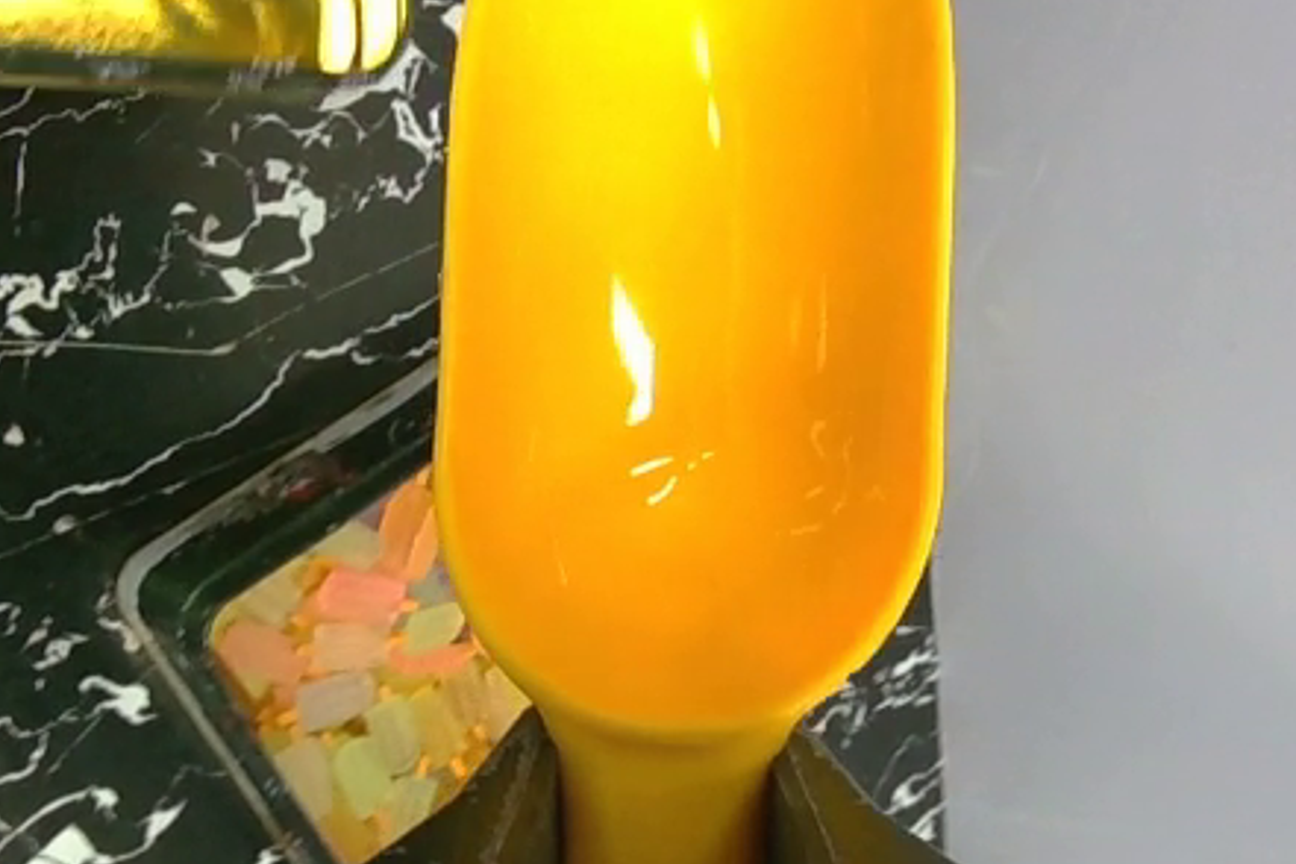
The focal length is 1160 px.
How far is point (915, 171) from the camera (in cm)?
12.9
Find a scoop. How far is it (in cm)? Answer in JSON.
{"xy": [703, 166], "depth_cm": 12.7}
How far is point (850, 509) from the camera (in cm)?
12.4
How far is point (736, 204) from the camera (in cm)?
12.7
